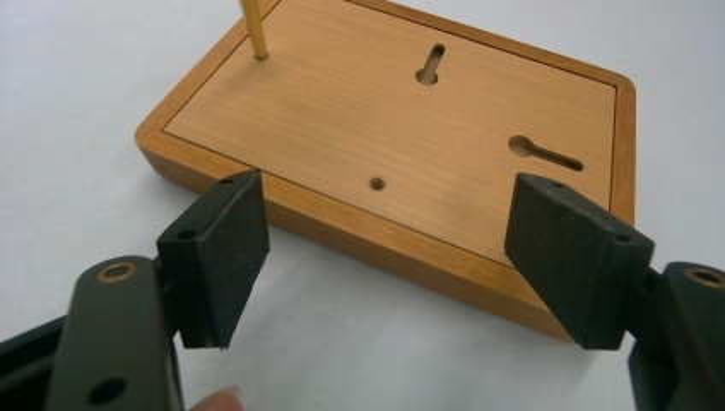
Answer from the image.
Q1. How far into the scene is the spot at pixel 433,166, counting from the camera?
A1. 0.131 metres.

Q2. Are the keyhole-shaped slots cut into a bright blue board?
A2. No, the board with the keyhole-shaped slots is a brown, wood-like colour.

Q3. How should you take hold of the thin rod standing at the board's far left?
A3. Grip it gently and lift straight up

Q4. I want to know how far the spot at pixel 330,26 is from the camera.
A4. 0.164 metres.

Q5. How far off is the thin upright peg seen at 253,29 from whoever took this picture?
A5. 0.140 metres.

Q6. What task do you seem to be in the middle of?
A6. Fitting pegs into a board

